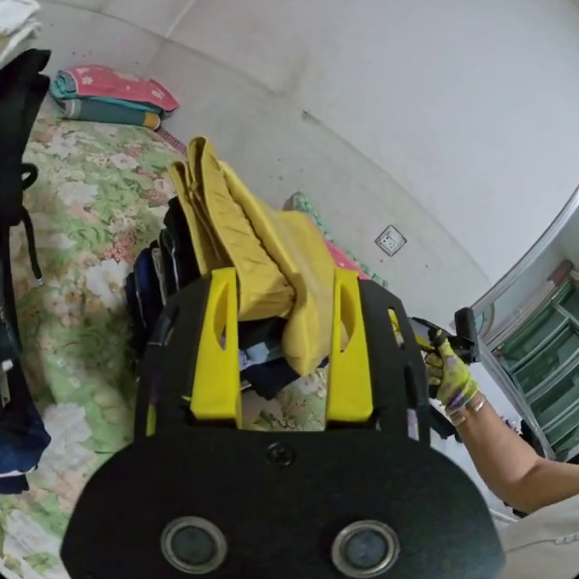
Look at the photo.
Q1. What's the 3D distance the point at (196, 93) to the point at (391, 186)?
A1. Around 108.2cm.

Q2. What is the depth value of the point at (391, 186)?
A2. 83.1cm.

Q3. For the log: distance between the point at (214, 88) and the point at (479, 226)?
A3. Roughly 136.3cm.

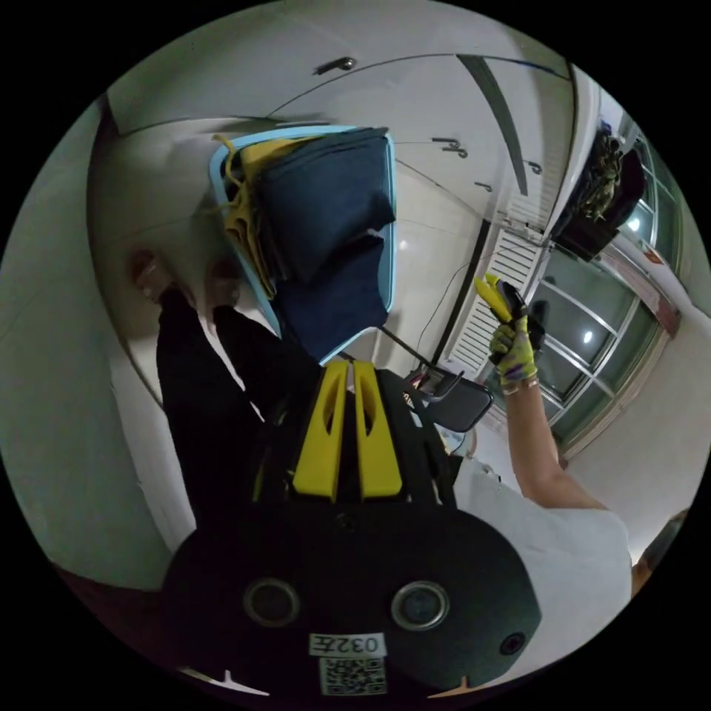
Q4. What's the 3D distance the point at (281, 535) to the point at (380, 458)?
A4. Around 4.2cm.

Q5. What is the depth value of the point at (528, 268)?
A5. 189.2cm.

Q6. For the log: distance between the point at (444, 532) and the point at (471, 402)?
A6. Roughly 162.4cm.

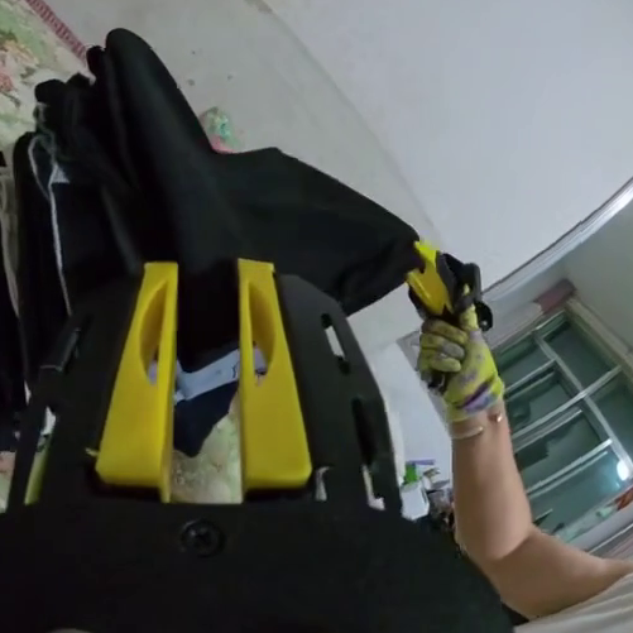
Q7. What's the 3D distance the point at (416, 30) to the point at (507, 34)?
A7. Around 26.8cm.

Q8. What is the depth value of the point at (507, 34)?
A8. 71.5cm.

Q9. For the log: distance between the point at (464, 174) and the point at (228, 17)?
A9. Roughly 76.7cm.

